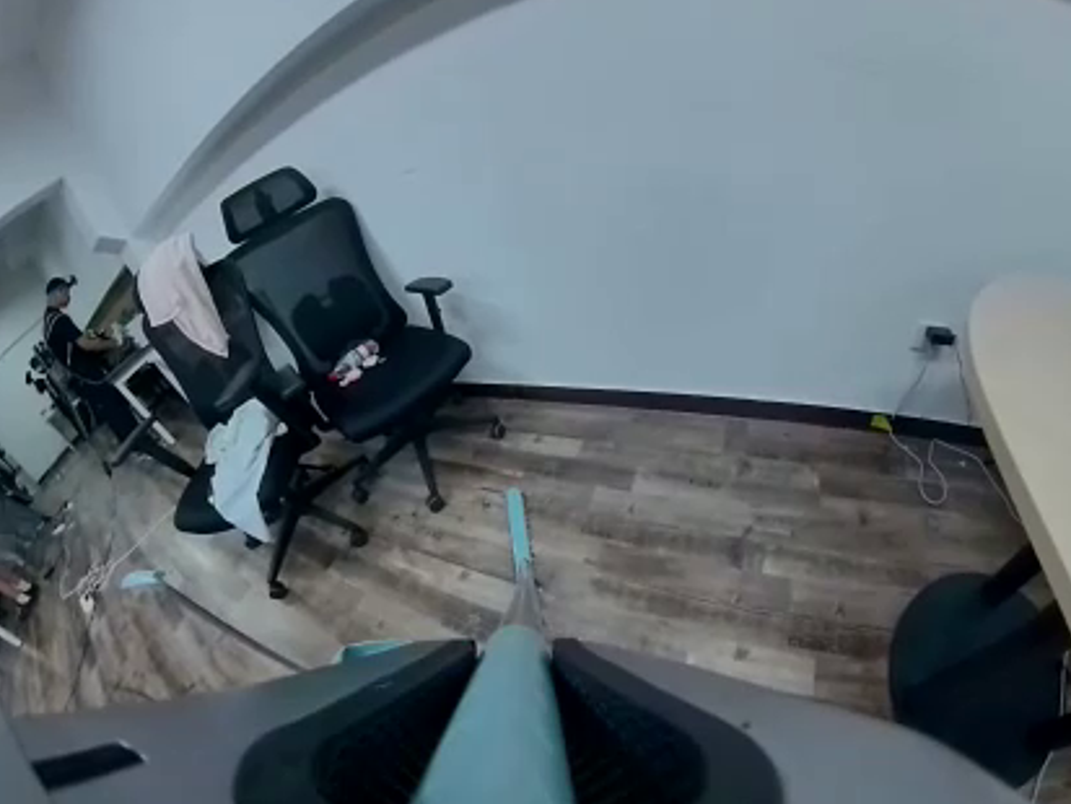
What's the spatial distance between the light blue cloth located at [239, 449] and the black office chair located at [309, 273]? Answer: That's roughly 67 cm.
